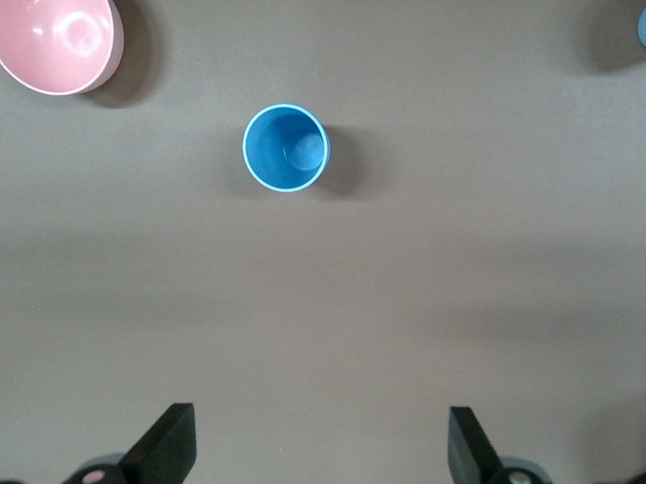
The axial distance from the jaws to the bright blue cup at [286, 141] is 342 mm.
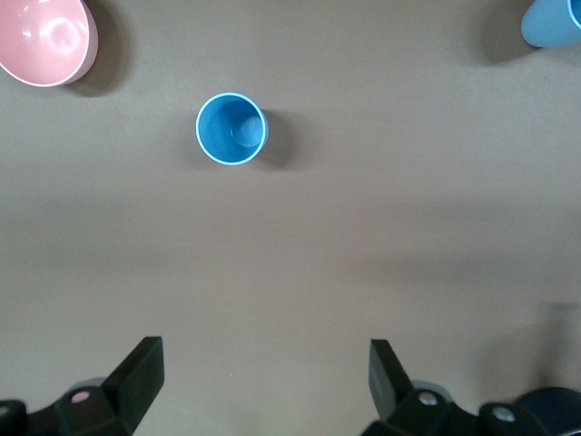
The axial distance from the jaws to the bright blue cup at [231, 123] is 336 mm.
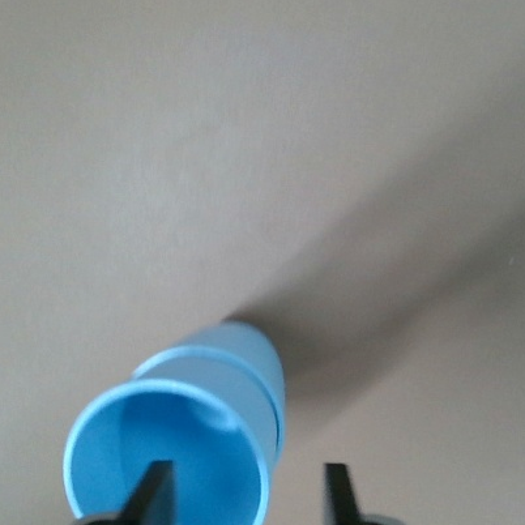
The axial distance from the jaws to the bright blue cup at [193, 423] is 122 mm.
